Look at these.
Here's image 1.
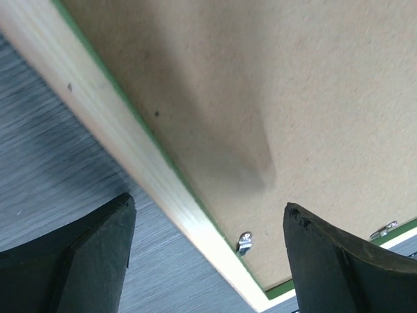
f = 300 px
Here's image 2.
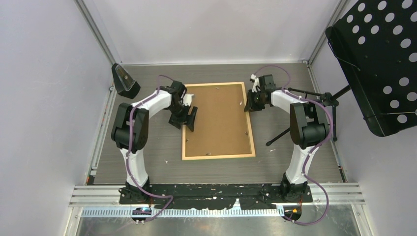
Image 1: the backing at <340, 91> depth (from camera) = 142 millimeters
